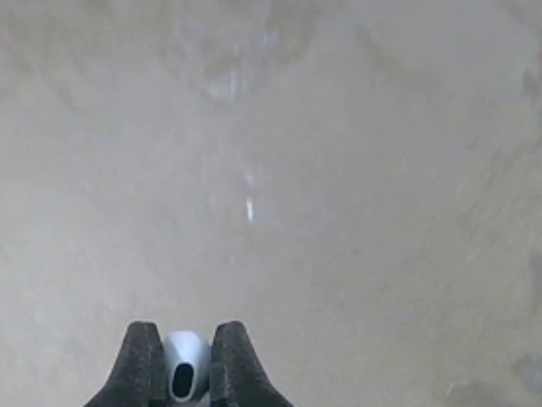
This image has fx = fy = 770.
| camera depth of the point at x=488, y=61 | 0.343 m |
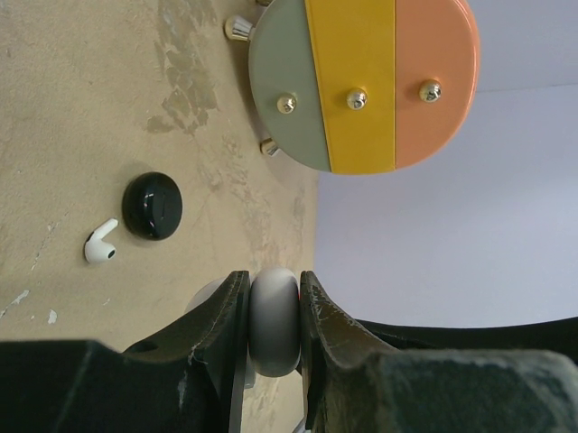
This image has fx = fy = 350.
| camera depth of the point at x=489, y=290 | 0.710 m |
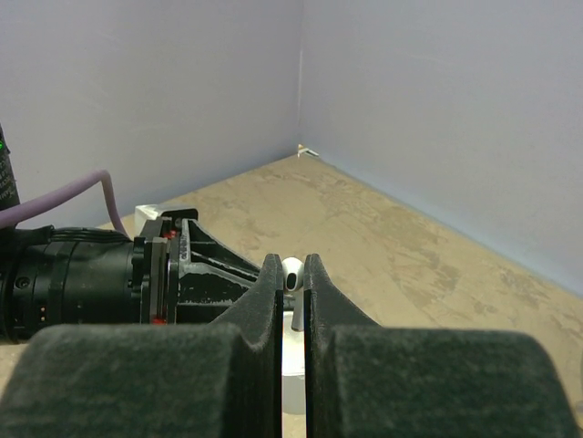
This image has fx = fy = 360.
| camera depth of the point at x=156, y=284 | 0.170 m |
